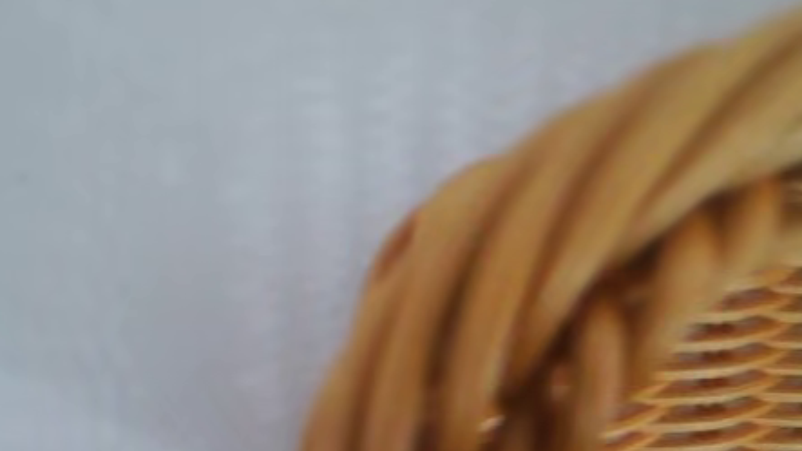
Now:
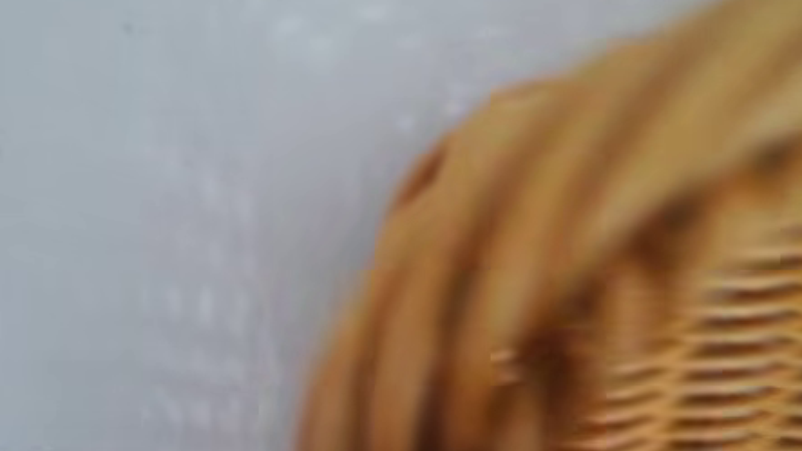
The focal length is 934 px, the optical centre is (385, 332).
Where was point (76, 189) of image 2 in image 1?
[67, 194]
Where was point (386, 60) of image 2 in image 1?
[320, 118]
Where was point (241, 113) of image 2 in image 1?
[204, 147]
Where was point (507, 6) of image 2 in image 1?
[415, 87]
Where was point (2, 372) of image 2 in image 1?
out of view
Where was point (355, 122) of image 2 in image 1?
[293, 164]
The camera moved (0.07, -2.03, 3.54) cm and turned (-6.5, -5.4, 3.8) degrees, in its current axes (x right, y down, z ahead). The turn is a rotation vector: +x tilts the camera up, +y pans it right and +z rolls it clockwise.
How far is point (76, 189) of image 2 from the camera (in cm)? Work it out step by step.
Match in image 1: (67, 194)
Lens distortion: small
Corrected for the turn = (67, 194) rotated by (6.5, 5.4, -3.8) degrees = (145, 107)
Shift in y = 107 - 189 = -82 px
Pixels from centre = 107 - 332 = -225 px
Depth = (focal length * move down - pixels from centre * move ahead) / shift = (934 * (-2.03) - (-225) * 3.54) / (-82) = (-1896.02 - (-796.5)) / (-82) = -1099.52 / (-82) = 13.4 cm
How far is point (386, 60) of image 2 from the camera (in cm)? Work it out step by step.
Match in image 1: (320, 118)
Lens distortion: small
Corrected for the turn = (320, 118) rotated by (6.5, 5.4, -3.8) degrees = (389, 6)
Shift in y = 6 - 60 = -54 px
Pixels from centre = 6 - 332 = -326 px
Depth = (focal length * move down - pixels from centre * move ahead) / shift = (934 * (-2.03) - (-326) * 3.54) / (-54) = (-1896.02 - (-1154.04)) / (-54) = -741.98 / (-54) = 13.7 cm
